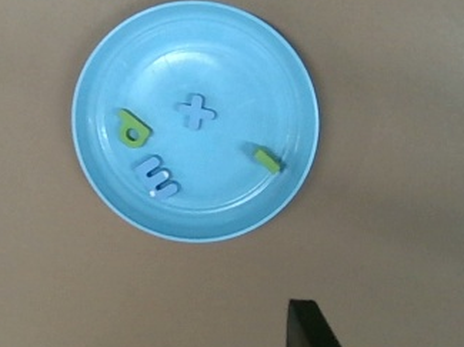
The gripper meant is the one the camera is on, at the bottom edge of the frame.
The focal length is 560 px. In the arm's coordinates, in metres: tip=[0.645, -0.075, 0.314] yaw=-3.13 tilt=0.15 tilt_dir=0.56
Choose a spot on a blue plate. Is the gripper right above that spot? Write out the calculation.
Blue plate: pixel (197, 112)
Going straight down, the gripper lands at: (194, 133)
Gap right in the image ≈ 0.002 m
Gap up in the image ≈ 0.019 m
Image right, in the arm's axes = (cos(yaw), sin(yaw)) = (cos(-3.13), sin(-3.13)) = (-1.000, -0.012)
Image up, in the arm's axes = (-sin(yaw), cos(yaw)) = (0.012, -1.000)
Move = gap right × image right + gap up × image up = 0.002 × (-1.000, -0.012) + 0.019 × (0.012, -1.000) = (-0.002, -0.019) m
Goal = tip + move = (0.645, -0.075) + (-0.002, -0.019) = (0.643, -0.094) m
Distance to move = √((-0.002)² + (-0.019)²) = 0.019 m
Lined up (within 0.02 m)? 0.019 < 0.02, so yes
